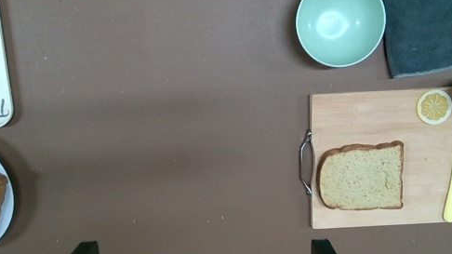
> Estimate the bread at [359, 174]'s real width, not how big it looks in the image.
0.144 m
